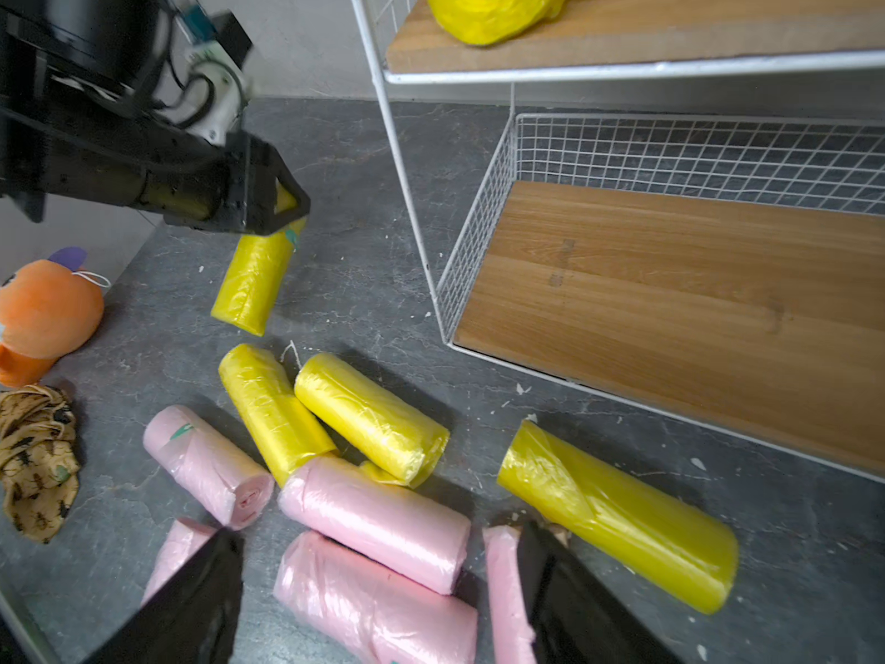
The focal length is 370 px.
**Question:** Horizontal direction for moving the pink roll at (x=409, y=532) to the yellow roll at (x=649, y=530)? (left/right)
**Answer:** right

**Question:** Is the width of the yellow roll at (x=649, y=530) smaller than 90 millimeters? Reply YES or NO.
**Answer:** YES

